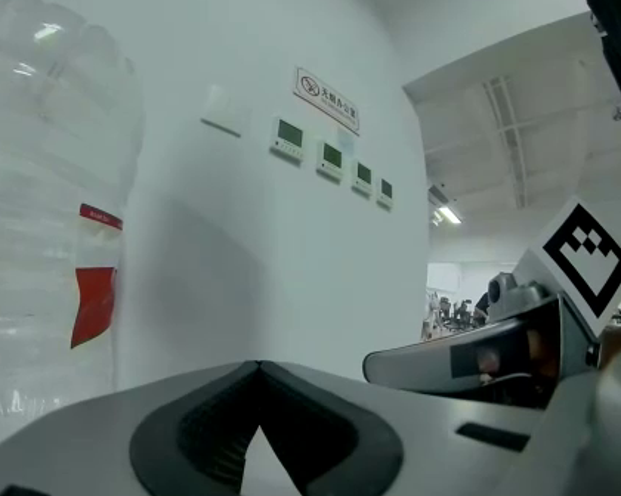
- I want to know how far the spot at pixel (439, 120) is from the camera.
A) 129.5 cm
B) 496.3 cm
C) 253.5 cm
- C
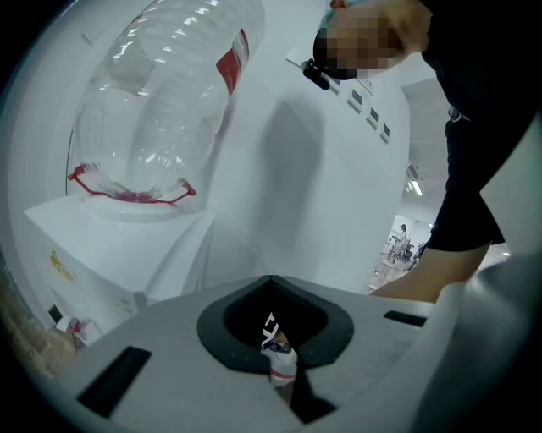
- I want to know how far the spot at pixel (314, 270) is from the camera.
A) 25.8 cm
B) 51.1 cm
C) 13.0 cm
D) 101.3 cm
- B
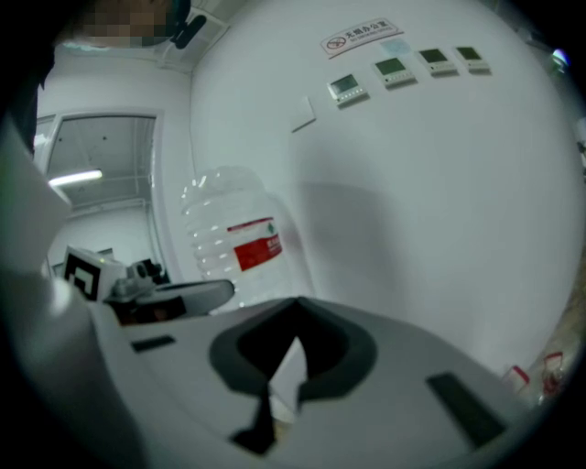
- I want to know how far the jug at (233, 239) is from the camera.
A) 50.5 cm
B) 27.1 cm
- B
